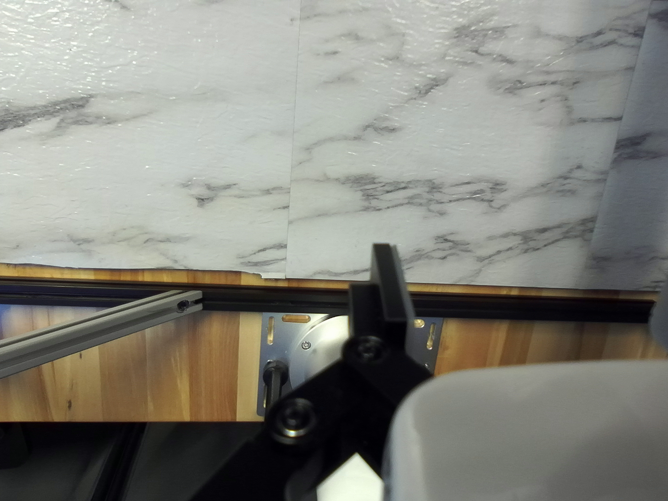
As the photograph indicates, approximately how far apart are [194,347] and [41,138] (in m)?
0.237

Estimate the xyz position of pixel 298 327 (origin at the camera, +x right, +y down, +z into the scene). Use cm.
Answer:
(-3.5, 7.7, 49.3)

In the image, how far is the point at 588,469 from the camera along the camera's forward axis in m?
0.062

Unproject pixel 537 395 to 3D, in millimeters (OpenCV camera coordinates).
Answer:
(30, 21, 72)

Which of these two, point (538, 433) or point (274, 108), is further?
point (274, 108)

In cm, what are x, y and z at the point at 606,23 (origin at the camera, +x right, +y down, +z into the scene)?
(24.2, -20.2, 43.9)

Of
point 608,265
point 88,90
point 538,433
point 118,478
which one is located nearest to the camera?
point 538,433

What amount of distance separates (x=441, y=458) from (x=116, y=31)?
432 millimetres

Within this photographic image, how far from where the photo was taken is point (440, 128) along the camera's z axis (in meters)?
0.452

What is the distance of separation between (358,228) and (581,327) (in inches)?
10.95

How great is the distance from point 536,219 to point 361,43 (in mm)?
243

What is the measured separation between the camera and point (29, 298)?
45.4cm

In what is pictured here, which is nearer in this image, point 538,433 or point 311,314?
point 538,433

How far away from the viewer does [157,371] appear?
0.502 meters

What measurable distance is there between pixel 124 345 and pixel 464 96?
405mm

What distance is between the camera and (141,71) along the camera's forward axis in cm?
40.6

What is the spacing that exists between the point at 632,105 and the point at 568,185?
91 mm

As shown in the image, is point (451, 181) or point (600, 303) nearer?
point (451, 181)

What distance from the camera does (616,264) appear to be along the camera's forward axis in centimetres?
52.1

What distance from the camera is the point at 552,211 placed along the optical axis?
1.615 feet

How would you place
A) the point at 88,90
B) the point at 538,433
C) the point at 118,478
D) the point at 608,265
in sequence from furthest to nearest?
the point at 118,478, the point at 608,265, the point at 88,90, the point at 538,433

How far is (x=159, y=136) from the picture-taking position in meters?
0.425

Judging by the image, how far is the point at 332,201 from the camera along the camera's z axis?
0.461 metres
